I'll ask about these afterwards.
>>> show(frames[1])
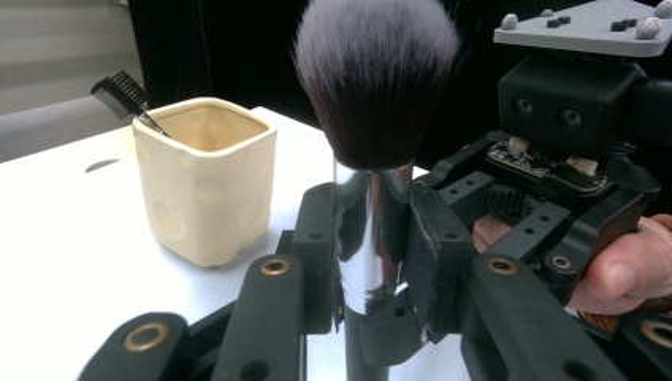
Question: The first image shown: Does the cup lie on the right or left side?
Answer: Left.

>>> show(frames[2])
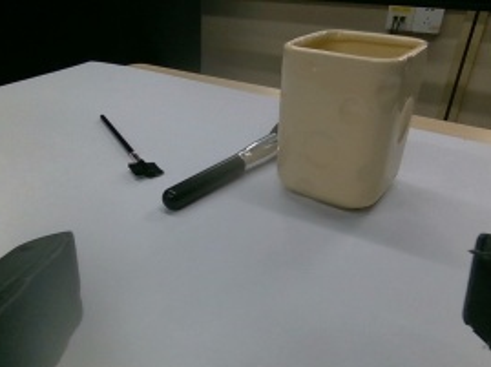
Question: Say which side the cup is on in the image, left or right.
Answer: Right.

